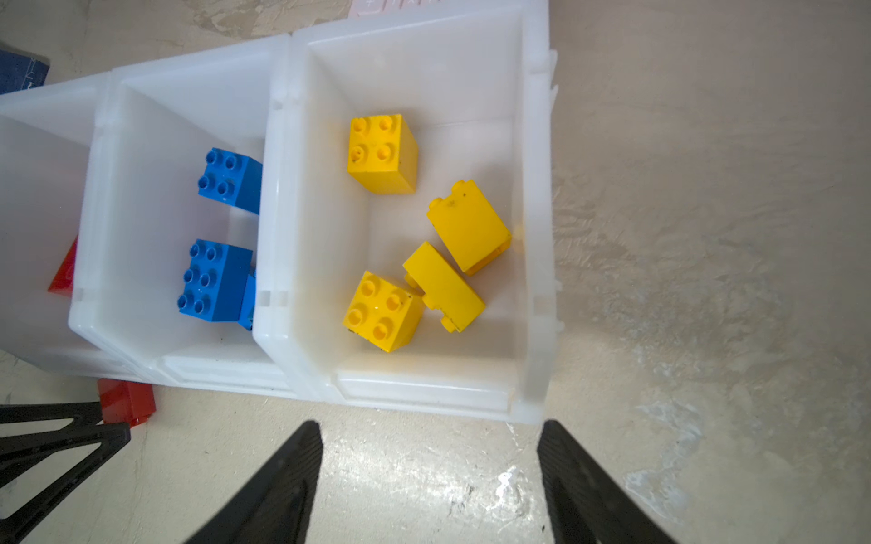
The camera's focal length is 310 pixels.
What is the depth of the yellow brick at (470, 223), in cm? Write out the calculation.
True size ≈ 3.2 cm
Edge pixels: (444, 243), (493, 208)
Size in pixels = √((493 - 444)² + (243 - 208)²) = 60 px
Distance from the camera = focal length · true size / size in pixels = 310 · 3.2 / 60 = 16.5 cm
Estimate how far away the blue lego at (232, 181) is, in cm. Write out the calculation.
True size ≈ 3.0 cm
Edge pixels: (226, 203), (241, 155)
Size in pixels = √((241 - 226)² + (203 - 155)²) = 50 px
Distance from the camera = focal length · true size / size in pixels = 310 · 3.0 / 50 = 18.6 cm
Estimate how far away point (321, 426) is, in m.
0.213
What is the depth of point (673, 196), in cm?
17.6
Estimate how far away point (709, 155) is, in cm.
17.4
